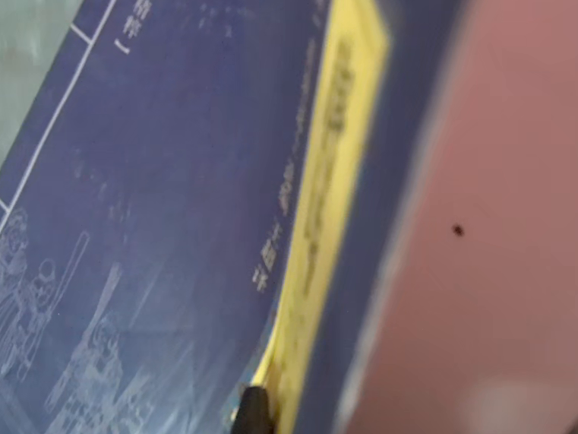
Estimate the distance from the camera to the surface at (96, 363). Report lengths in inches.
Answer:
Its depth is about 5.4 in.
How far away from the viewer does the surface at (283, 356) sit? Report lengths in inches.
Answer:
Looks like 4.2 in.
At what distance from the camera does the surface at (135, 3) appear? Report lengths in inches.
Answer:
Close to 4.9 in.
